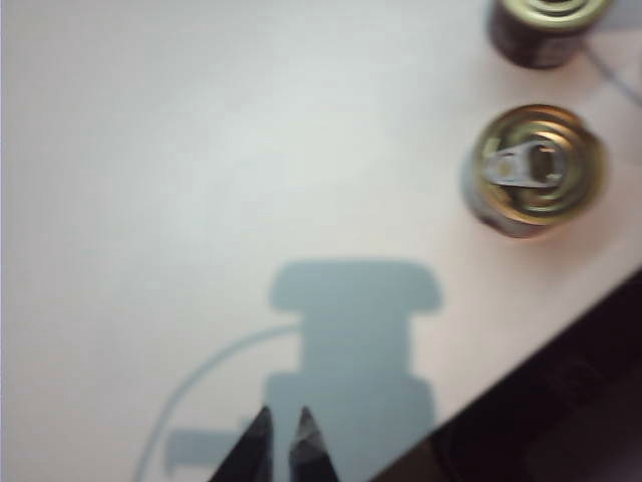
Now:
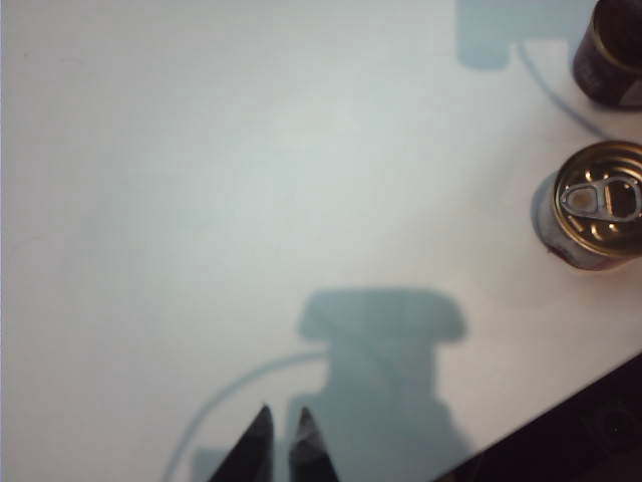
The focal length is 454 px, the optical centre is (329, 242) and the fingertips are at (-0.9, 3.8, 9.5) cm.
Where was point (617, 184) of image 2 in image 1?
[535, 149]
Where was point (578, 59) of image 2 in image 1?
[490, 21]
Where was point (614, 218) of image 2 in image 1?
[534, 184]
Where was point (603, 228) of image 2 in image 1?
[526, 195]
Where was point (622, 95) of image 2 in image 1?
[538, 55]
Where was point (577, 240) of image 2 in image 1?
[502, 210]
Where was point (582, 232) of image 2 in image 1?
[506, 201]
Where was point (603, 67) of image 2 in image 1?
[514, 27]
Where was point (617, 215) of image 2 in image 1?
[537, 180]
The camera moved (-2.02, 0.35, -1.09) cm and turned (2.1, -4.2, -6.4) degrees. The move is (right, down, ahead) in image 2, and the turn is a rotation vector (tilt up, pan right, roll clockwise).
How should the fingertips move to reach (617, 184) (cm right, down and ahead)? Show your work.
Same point in image 1: (535, 149)
Lens distortion: small
With the camera's turn undone = (535, 149) rotated by (-2.1, 4.2, 6.4) degrees = (584, 189)
Shift in x = 584 - 617 = -33 px
Pixels from centre = 584 - 329 = 255 px
Depth = (focal length × move right - pixels from centre × move ahead) / shift = (454 × (-2.02) - 255 × (-1.09)) / (-33) = (-917.08 - (-277.95)) / (-33) = -639.13 / (-33) = 19.4 cm
Right of the camera = (x - centre x) × depth / focal length = (617 - 329) × 19.4 / 454 = 12.3 cm
Down from the camera = (y - centre y) × depth / focal length = (184 - 242) × 19.4 / 454 = -2.5 cm
From the fingertips = (right, down, depth) - fingertips = (12.3, -2.5, 19.4) - (-0.9, 3.8, 9.5) = (13.2, -6.3, 9.9) cm
Between the fingers? no
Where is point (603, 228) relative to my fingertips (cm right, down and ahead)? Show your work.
Same point in image 1: (526, 195)
Lens distortion: small
With the camera's turn undone = (526, 195) rotated by (-2.1, 4.2, 6.4) degrees = (570, 235)
Shift in x = 570 - 603 = -33 px
Pixels from centre = 570 - 329 = 241 px
Depth = (focal length × move right - pixels from centre × move ahead) / shift = (454 × (-2.02) - 241 × (-1.09)) / (-33) = (-917.08 - (-262.69)) / (-33) = -654.39 / (-33) = 19.8 cm
Right of the camera ≈ 11.8 cm
Down from the camera ≈ -0.6 cm
From the fingertips = (right, down, depth) - fingertips = (11.8, -0.6, 19.8) - (-0.9, 3.8, 9.5) = (12.7, -4.4, 10.3) cm
Between the fingers? no
